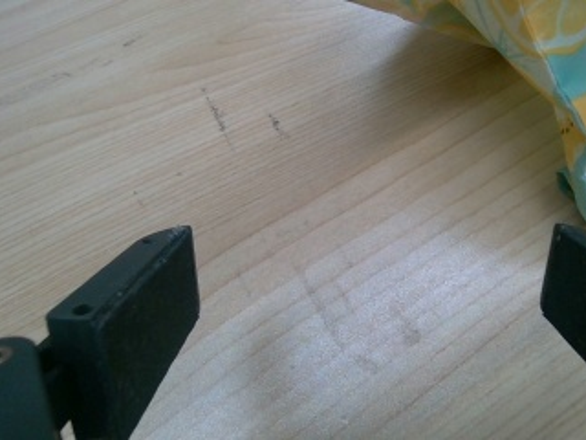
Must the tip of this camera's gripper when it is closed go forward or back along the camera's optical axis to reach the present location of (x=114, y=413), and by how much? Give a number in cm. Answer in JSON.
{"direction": "back", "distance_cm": 4.7}

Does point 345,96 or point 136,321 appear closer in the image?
point 136,321

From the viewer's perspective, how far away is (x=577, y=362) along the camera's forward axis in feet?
0.360

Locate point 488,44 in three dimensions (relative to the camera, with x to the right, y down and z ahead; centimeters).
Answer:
(8.1, -7.3, 15.9)

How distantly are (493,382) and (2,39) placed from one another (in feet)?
0.943

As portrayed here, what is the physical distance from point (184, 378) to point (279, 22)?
0.169 metres

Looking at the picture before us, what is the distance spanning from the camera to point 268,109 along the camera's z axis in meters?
0.175

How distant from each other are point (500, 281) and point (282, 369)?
7.6 centimetres

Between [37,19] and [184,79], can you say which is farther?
[37,19]

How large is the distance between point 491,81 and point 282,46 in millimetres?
97

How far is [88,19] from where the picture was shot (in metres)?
0.227

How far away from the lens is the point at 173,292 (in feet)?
0.275

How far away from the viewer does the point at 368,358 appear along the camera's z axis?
122mm

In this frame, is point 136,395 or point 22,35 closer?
point 136,395

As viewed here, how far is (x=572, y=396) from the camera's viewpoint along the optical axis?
106 millimetres

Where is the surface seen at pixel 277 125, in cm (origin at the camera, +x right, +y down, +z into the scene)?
(-0.6, -4.0, 17.0)

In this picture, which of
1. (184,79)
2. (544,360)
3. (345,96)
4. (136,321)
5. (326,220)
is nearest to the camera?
(136,321)

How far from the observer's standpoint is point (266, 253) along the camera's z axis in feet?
0.473

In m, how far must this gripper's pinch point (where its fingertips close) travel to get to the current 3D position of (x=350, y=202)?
0.038

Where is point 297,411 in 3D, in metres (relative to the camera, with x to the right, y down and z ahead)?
(0.002, 0.057, 0.119)

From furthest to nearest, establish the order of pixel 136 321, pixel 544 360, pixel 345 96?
pixel 345 96
pixel 544 360
pixel 136 321

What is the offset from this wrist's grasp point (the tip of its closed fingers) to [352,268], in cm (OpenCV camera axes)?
(0.1, 0.9, 2.3)

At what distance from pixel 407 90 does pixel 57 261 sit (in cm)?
15.6

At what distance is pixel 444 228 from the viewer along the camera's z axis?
5.36 inches

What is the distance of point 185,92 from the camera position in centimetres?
18.9

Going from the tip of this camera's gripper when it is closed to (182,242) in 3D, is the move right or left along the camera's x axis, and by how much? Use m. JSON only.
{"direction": "left", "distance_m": 0.043}

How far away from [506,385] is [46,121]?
218mm
